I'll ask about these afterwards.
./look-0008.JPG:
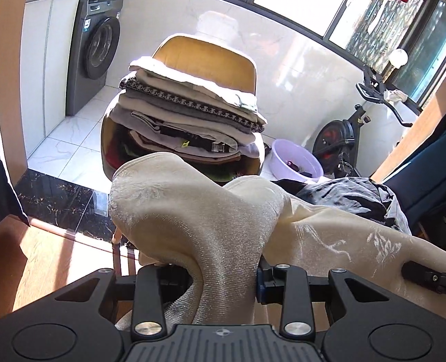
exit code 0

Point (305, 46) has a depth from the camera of 169.9 cm.
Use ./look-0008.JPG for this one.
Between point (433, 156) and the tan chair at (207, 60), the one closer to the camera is point (433, 156).
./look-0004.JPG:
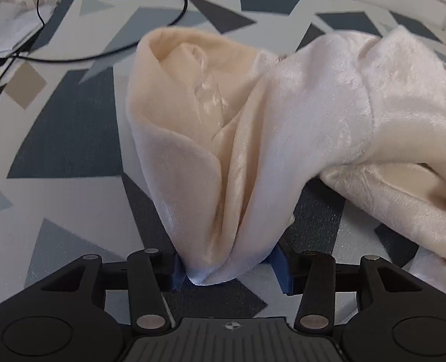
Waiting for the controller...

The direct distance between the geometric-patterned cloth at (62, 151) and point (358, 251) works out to 23.4 cm.
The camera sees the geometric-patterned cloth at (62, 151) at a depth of 19.9 cm.
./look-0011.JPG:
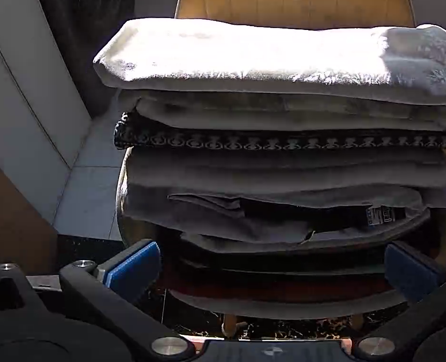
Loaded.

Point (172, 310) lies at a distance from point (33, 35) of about 91.8 cm.
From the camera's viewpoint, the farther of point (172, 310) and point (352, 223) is point (172, 310).
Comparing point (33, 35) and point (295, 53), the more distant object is point (33, 35).
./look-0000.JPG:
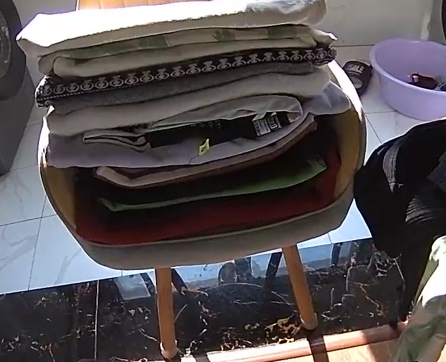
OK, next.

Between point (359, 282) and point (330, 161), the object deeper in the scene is point (359, 282).
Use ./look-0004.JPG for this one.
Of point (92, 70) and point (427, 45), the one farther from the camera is point (427, 45).
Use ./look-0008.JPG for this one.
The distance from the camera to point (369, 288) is 7.7 cm.
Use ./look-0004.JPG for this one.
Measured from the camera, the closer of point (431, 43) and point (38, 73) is point (38, 73).
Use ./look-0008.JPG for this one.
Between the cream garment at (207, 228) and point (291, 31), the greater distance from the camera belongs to point (291, 31).
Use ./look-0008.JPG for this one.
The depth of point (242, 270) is 10.8 cm.
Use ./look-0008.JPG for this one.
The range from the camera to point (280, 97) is 198.8 cm.
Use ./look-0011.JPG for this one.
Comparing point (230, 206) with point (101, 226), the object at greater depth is point (101, 226).
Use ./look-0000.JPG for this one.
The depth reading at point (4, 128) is 156.1 cm.
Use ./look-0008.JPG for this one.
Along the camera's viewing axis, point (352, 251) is 16.0 cm out.
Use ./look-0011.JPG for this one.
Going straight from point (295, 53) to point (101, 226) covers 91.1 cm.
